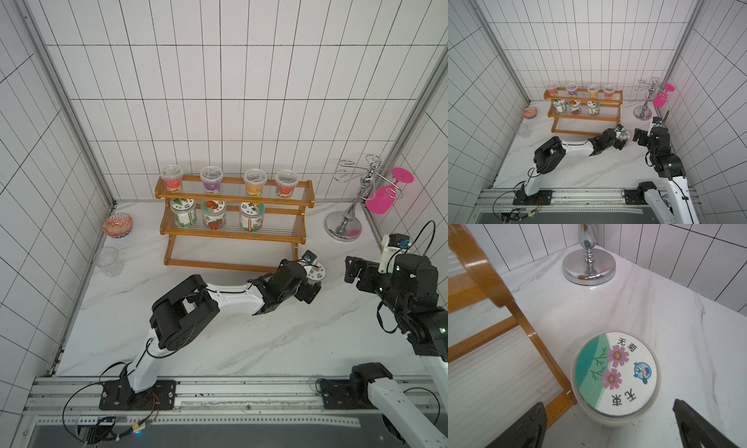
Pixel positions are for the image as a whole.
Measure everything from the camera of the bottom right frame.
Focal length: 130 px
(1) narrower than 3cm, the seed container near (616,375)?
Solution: No
